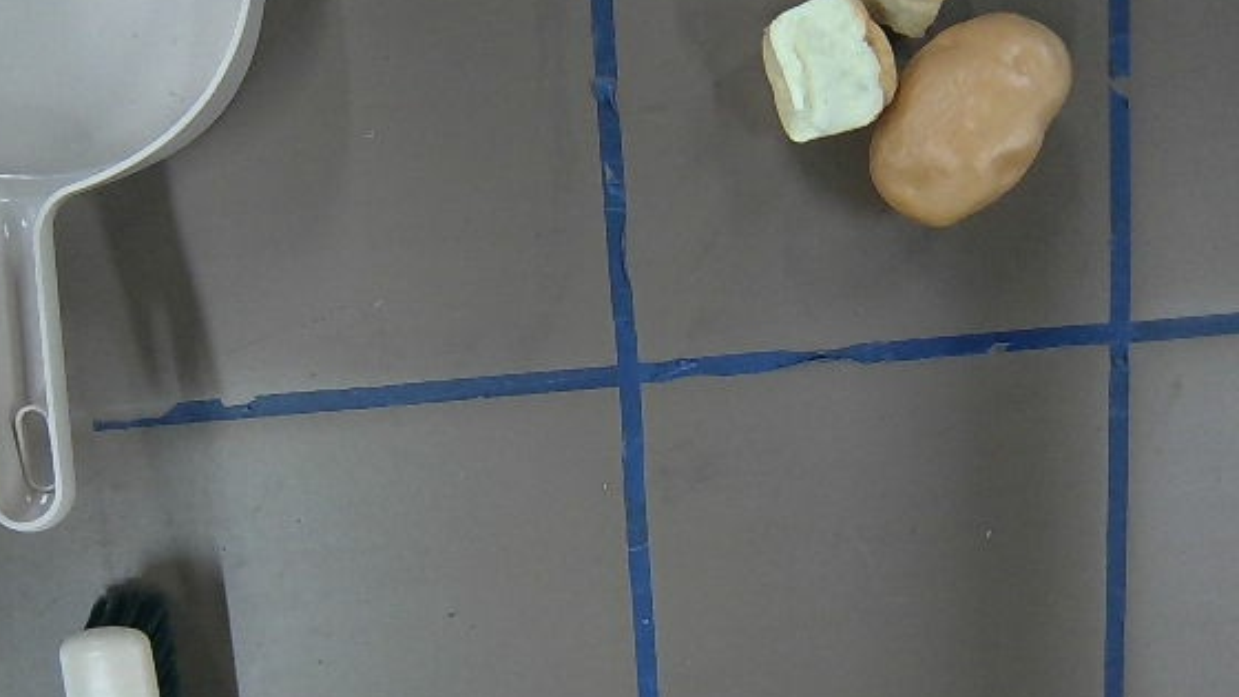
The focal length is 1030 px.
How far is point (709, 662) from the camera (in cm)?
50.8
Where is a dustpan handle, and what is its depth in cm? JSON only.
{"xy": [27, 439], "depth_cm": 40.2}
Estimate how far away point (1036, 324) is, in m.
0.489
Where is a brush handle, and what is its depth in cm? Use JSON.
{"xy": [111, 680], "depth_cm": 44.0}
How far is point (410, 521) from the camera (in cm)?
49.1
